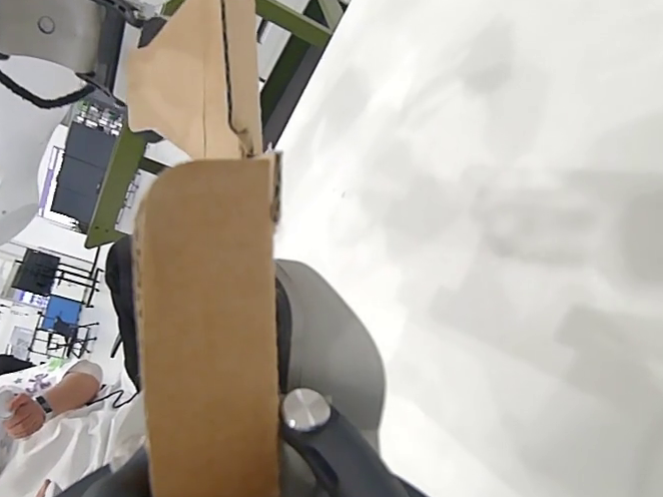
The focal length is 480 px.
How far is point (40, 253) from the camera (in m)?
5.263
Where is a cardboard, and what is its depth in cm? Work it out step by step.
Position in the image: (205, 223)
Endpoints: (137, 215), (274, 210)
Apparent size = √((274 − 137)² + (215 − 210)²) = 137 px
Actual size ≈ 2.1 cm
Distance = focal length × actual size / apparent size = 480 × 2.1 / 137 = 7.4 cm
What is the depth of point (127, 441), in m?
0.087
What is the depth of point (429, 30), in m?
0.355
